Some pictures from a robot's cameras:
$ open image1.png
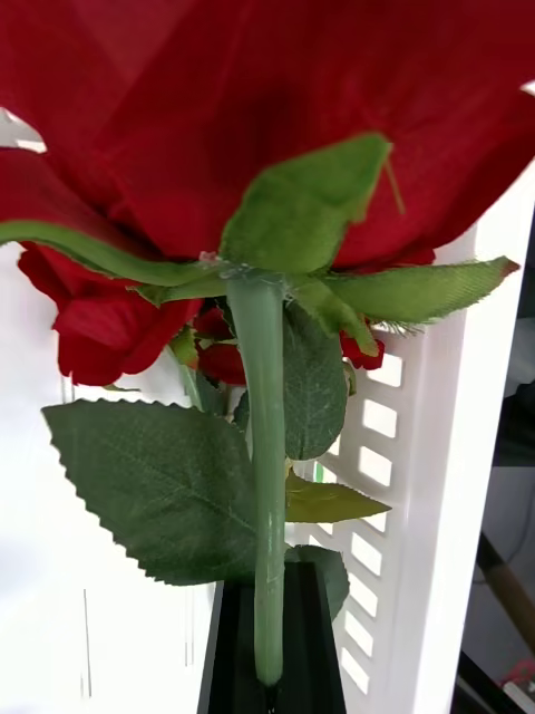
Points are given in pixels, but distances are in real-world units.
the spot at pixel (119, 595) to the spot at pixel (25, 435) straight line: 11 cm.
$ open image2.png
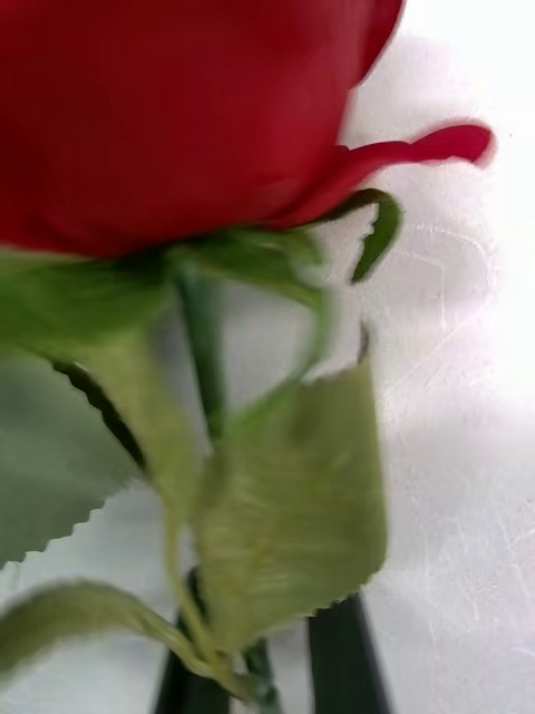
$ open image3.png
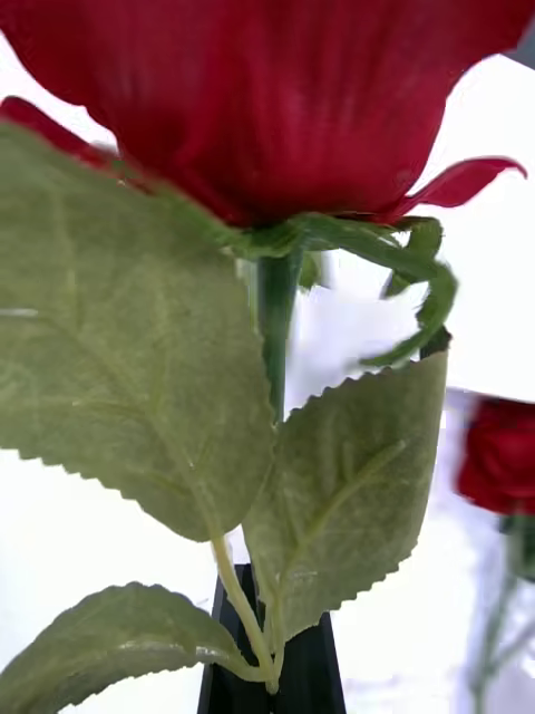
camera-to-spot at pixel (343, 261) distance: 29 cm.
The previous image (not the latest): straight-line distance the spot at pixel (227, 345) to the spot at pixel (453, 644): 9 cm.
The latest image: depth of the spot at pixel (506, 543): 39 cm.
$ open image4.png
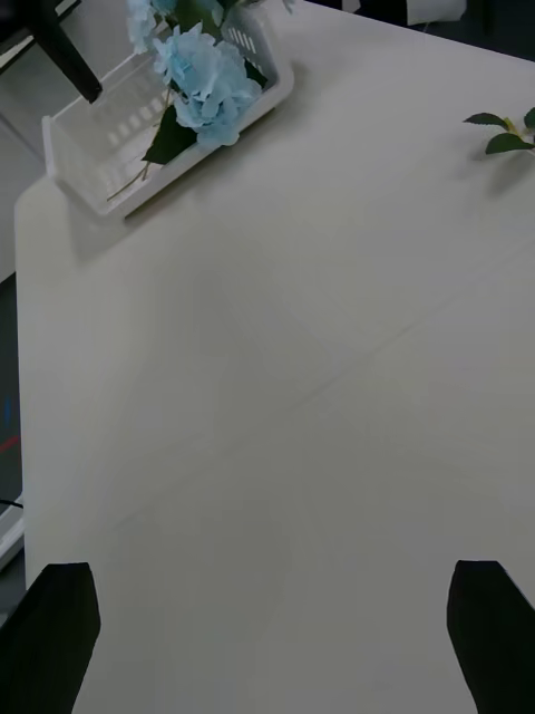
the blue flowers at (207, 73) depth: 58 cm.
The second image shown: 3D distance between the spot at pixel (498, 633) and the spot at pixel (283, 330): 9 cm.
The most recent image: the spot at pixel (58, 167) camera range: 65 cm.
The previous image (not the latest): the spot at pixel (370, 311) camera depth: 30 cm.
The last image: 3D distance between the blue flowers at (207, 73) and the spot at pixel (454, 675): 67 cm.
